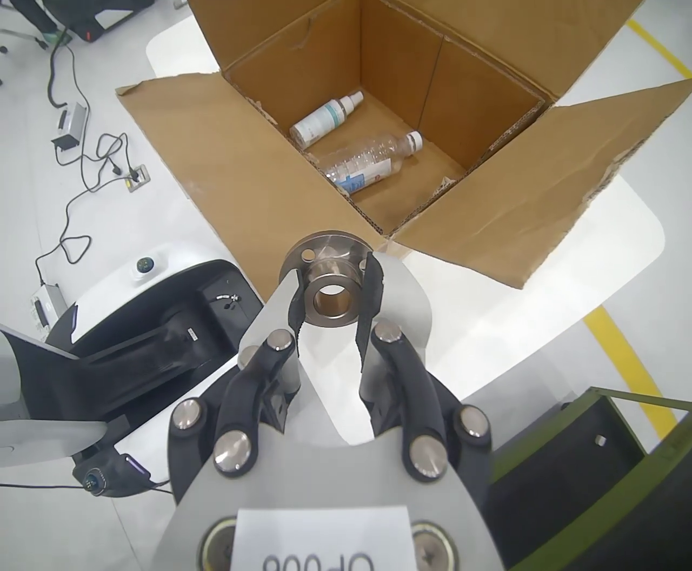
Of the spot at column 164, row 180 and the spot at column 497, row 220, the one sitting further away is the spot at column 164, row 180.
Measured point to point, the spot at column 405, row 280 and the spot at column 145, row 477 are 0.87 meters apart.
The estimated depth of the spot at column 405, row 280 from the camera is 0.10 meters.
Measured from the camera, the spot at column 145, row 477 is 0.61 meters away.
